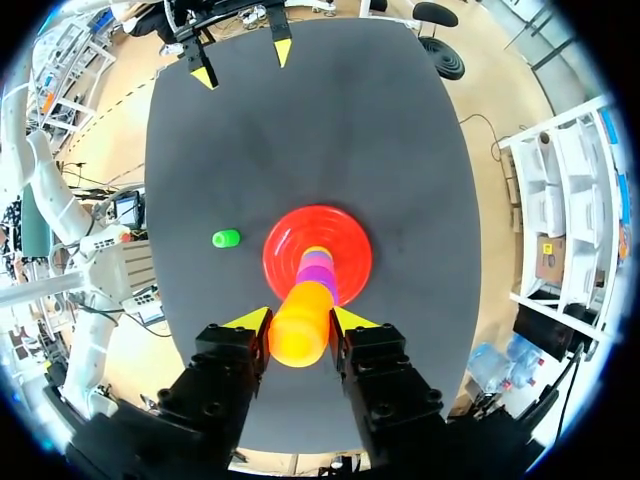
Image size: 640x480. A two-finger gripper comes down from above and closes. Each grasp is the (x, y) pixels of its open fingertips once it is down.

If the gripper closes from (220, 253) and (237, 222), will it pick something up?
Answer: Yes

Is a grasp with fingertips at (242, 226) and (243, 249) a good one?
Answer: No

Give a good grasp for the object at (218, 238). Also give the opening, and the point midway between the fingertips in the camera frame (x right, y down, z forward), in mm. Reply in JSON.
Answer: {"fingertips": [[226, 223], [230, 252]], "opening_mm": 46, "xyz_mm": [-128, 7, 323]}

